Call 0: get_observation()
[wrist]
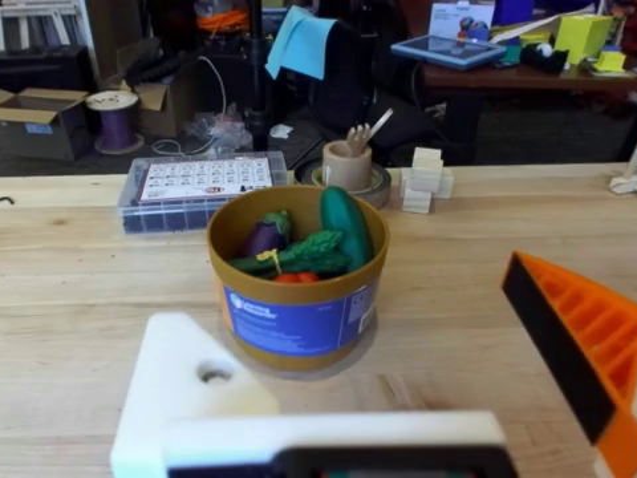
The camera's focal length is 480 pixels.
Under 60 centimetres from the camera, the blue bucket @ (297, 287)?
yep
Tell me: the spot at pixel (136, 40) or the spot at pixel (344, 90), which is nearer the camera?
the spot at pixel (344, 90)
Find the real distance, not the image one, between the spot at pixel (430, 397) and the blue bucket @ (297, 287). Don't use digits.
fourteen centimetres
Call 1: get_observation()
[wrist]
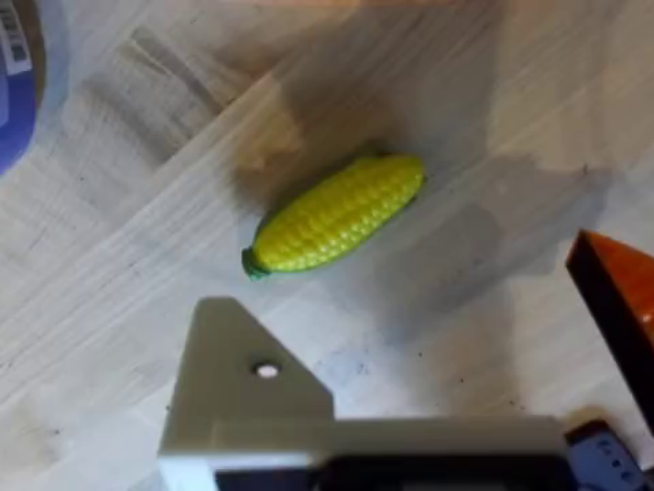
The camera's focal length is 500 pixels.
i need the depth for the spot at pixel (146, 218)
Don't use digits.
twenty-five centimetres
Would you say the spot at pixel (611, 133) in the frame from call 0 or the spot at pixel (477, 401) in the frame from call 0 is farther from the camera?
the spot at pixel (611, 133) in the frame from call 0
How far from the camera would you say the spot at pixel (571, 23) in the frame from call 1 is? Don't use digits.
twenty-two centimetres
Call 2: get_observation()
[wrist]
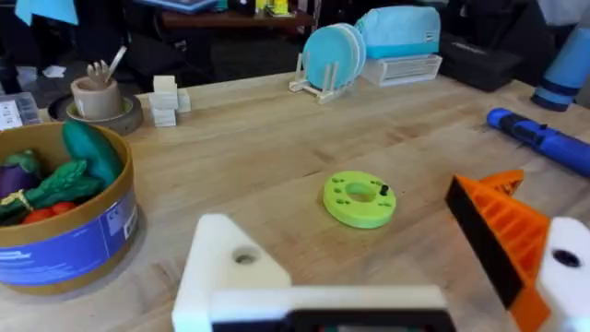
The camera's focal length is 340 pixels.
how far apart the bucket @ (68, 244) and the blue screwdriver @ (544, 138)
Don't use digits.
sixty-nine centimetres
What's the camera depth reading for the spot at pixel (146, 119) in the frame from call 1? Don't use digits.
twenty-three centimetres
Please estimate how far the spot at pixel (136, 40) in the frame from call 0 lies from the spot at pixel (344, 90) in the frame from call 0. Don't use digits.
two hundred seventy-seven centimetres
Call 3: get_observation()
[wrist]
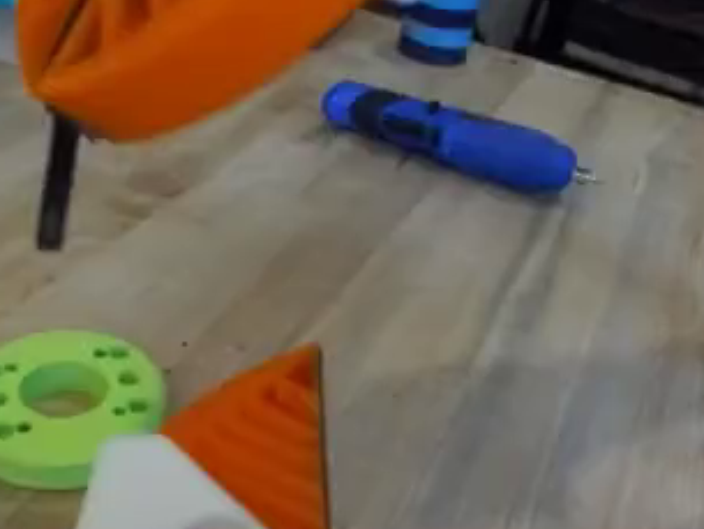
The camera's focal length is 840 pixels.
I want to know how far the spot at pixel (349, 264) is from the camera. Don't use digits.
fifty-four centimetres
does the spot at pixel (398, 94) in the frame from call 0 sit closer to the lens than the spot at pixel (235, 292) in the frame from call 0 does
nope
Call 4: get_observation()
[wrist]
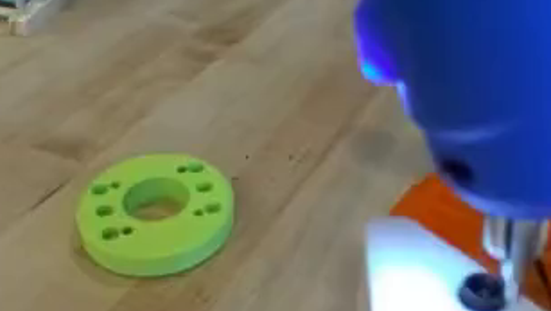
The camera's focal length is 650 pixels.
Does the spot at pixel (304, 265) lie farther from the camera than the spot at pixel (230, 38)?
nope
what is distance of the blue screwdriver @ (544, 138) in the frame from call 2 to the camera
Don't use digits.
fifty-seven centimetres
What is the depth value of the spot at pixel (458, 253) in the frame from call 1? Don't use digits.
twenty-six centimetres
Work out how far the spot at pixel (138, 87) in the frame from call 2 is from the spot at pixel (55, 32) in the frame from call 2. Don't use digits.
one hundred forty-seven centimetres
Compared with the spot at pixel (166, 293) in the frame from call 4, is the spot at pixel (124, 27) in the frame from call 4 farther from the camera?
yep
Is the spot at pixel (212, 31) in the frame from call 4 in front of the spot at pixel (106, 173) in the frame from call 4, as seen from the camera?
nope
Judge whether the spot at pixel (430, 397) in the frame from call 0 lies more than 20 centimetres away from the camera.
yep
